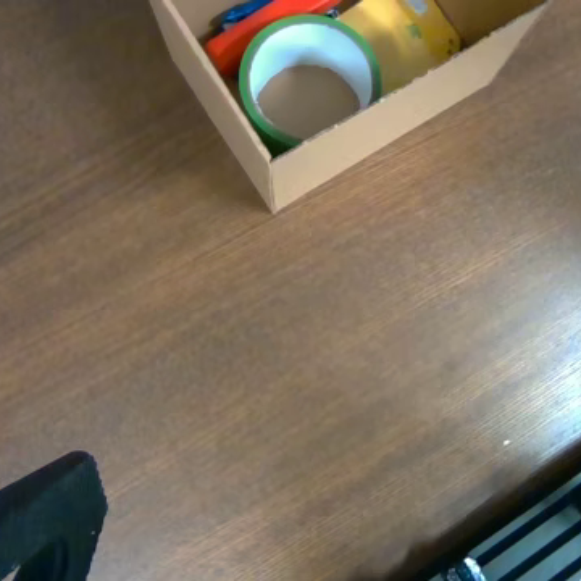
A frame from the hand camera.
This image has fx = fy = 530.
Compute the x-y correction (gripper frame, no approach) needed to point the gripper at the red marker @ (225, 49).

Go 91mm left and 65mm up.

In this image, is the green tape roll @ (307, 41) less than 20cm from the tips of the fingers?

no

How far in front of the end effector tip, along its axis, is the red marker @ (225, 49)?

Around 305mm forward.

